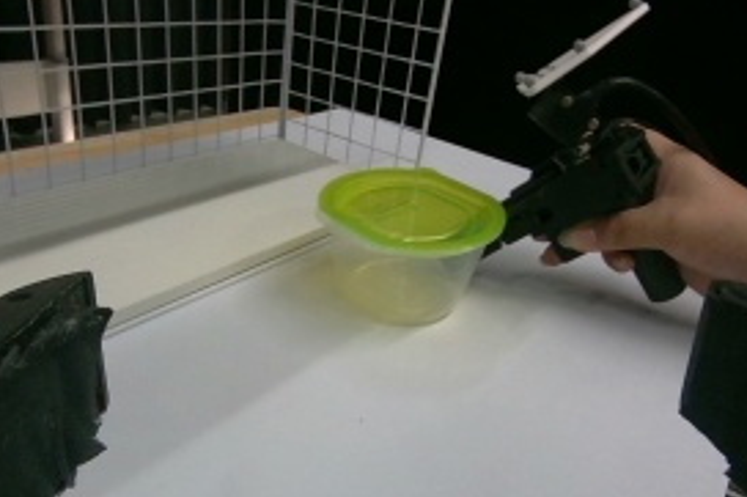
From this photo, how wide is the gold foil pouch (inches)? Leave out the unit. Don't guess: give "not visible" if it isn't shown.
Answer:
not visible
